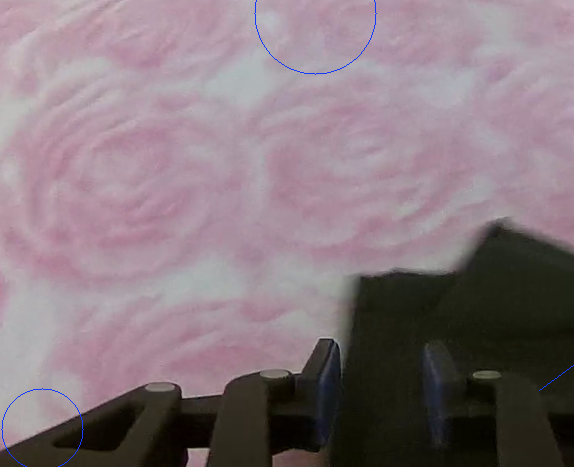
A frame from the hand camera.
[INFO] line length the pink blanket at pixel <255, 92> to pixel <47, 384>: 189mm
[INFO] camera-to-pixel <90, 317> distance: 243mm
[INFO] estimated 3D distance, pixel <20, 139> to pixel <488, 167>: 272mm
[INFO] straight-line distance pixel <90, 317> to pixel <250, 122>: 130mm
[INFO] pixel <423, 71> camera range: 289mm
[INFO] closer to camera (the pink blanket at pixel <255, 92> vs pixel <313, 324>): Pixel <313, 324>
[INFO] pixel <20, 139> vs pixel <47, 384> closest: Pixel <47, 384>
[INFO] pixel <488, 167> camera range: 260mm
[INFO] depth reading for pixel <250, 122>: 279mm
